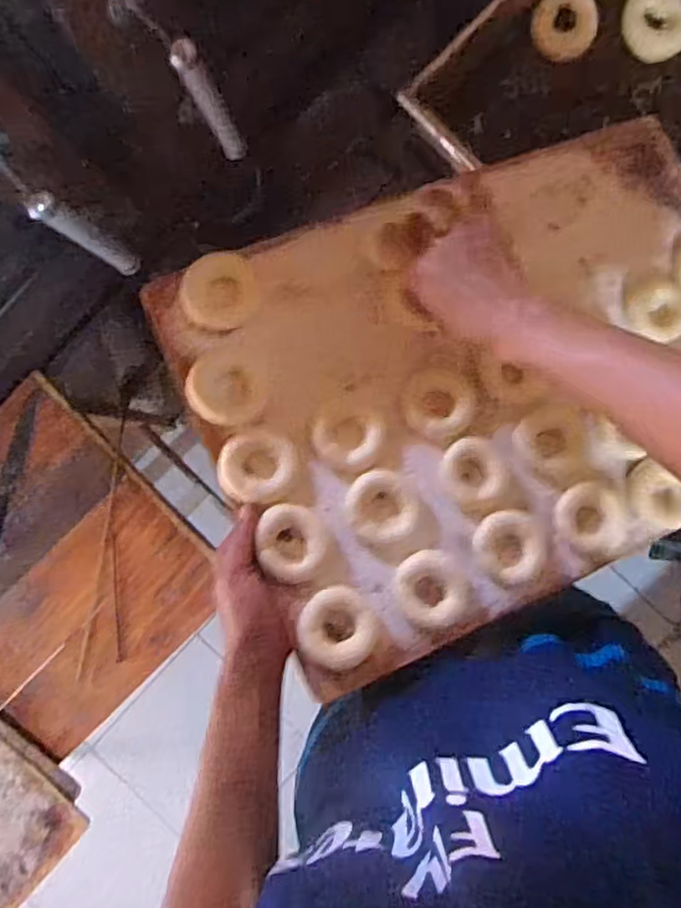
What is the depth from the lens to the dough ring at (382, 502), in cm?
59.6
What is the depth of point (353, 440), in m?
0.60
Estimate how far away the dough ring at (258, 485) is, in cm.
59.8
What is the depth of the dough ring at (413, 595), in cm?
59.7
